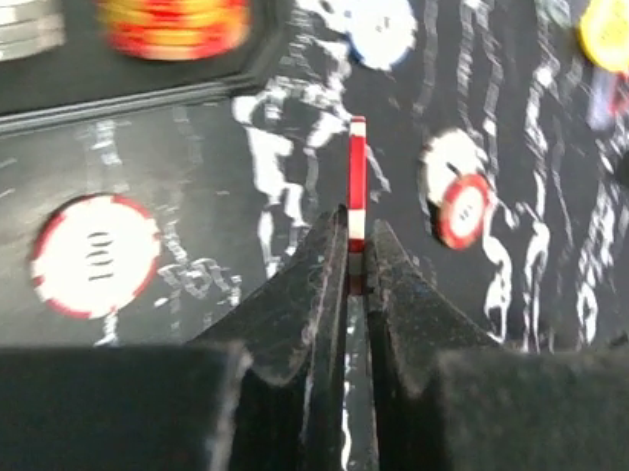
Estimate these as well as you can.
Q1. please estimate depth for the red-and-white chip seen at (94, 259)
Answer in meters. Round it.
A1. I'd estimate 0.21 m.

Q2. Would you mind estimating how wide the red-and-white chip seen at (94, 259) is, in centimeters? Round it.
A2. About 4 cm.

